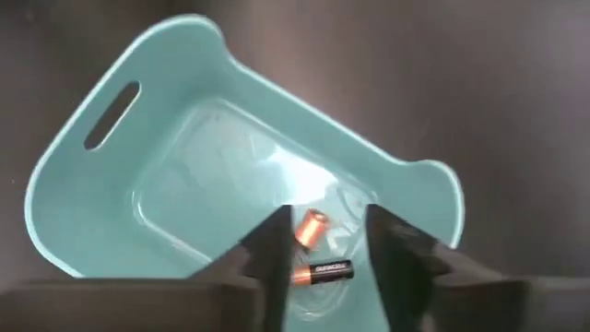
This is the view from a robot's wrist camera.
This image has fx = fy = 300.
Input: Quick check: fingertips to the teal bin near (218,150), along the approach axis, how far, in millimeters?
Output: 127 millimeters
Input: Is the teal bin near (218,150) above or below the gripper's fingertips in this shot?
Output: above
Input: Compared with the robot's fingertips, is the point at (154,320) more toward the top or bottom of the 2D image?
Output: bottom
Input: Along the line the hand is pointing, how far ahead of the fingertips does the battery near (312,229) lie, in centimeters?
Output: 9.5 centimeters
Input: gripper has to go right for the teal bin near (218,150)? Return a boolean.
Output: false
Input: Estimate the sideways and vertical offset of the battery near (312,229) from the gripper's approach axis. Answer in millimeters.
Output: left by 1 millimeter, down by 64 millimeters
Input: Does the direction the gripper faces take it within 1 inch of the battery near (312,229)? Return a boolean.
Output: false
